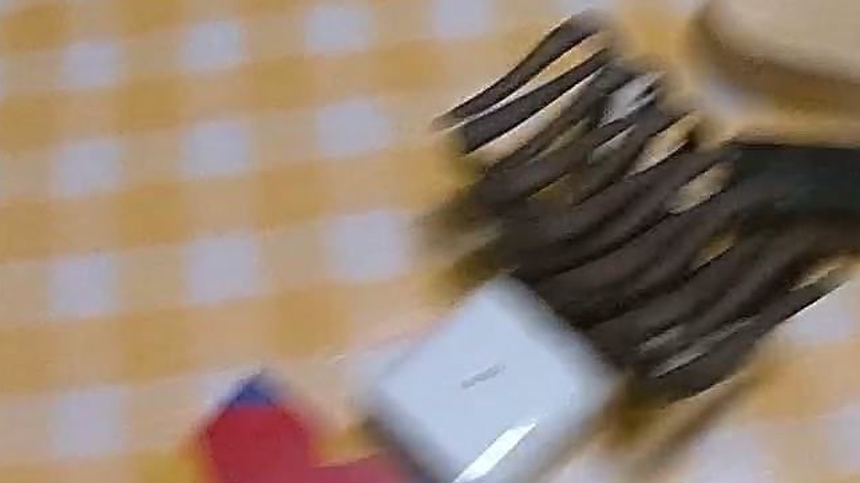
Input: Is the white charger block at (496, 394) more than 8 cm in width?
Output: No
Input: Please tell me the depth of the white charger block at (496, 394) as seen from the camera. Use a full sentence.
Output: The range from the camera to the white charger block at (496, 394) is 22.7 cm.
